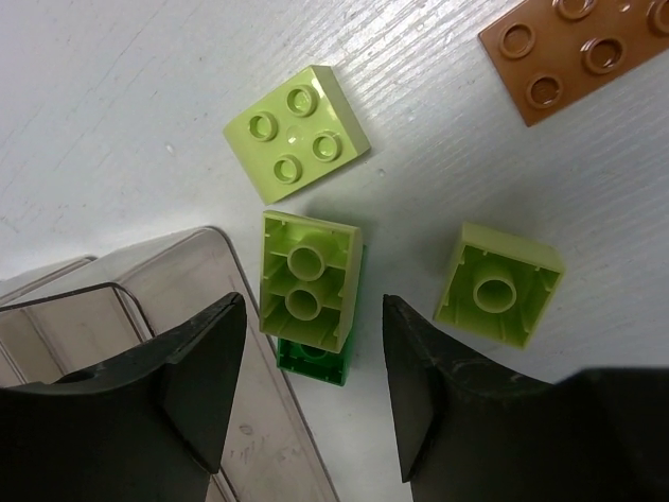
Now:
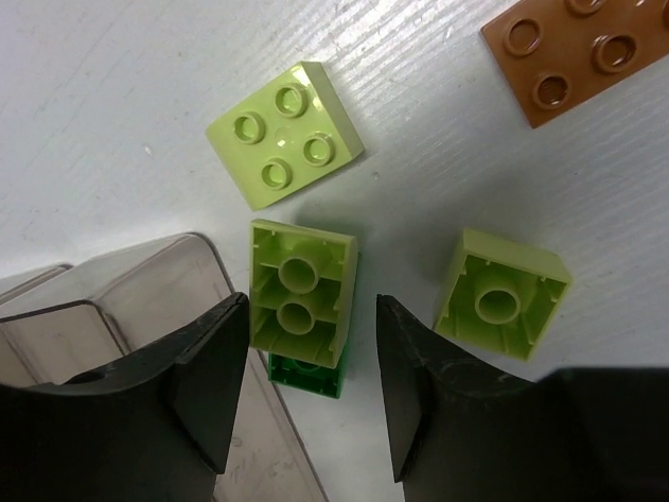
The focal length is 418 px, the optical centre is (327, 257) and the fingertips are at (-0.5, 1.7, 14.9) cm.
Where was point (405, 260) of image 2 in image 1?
[409, 253]
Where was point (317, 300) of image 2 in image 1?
[323, 288]
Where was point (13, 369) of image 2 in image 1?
[34, 350]
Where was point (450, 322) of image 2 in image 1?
[449, 310]
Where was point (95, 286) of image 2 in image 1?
[117, 274]
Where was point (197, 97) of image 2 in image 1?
[216, 99]
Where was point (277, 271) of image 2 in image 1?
[286, 259]
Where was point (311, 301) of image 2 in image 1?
[317, 289]
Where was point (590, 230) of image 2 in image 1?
[585, 225]
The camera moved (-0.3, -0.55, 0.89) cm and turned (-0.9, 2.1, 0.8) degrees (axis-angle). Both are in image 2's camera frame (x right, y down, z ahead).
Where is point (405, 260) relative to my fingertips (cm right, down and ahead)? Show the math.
Match in image 1: (409, 253)
Lens distortion: small
Corrected for the turn = (409, 253) rotated by (0.9, -2.1, -0.8) degrees = (393, 245)
Parallax in y = 245 - 260 = -15 px
Pixels from centre = 245 - 257 = -12 px
Depth = (focal length * move down - pixels from centre * move ahead) / parallax = (418 * (-0.55) - (-12) * 0.89) / (-15) = (-229.9 - (-10.68)) / (-15) = -219.22 / (-15) = 14.6 cm
Right of the camera = (x - centre x) * depth / focal length = (405 - 327) * 14.6 / 418 = 2.7 cm
Down from the camera = (y - centre y) * depth / focal length = (260 - 257) * 14.6 / 418 = 0.1 cm
Offset = (right, down, depth) - fingertips = (2.7, 0.1, 14.6) - (-0.5, 1.7, 14.9) = (3.2, -1.6, -0.3) cm
Between the fingers? maybe
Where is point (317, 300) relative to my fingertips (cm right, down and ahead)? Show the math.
Match in image 1: (323, 288)
Lens distortion: small
Corrected for the turn = (323, 288) rotated by (0.9, -2.1, -0.8) degrees = (308, 282)
Parallax in y = 282 - 300 = -18 px
Pixels from centre = 282 - 257 = 25 px
Depth = (focal length * move down - pixels from centre * move ahead) / parallax = (418 * (-0.55) - 25 * 0.89) / (-18) = (-229.9 - 22.25) / (-18) = -252.15 / (-18) = 14.0 cm
Right of the camera = (x - centre x) * depth / focal length = (317 - 327) * 14.0 / 418 = -0.3 cm
Down from the camera = (y - centre y) * depth / focal length = (300 - 257) * 14.0 / 418 = 1.4 cm
Offset = (right, down, depth) - fingertips = (-0.3, 1.4, 14.0) - (-0.5, 1.7, 14.9) = (0.2, -0.3, -0.9) cm
Between the fingers? yes
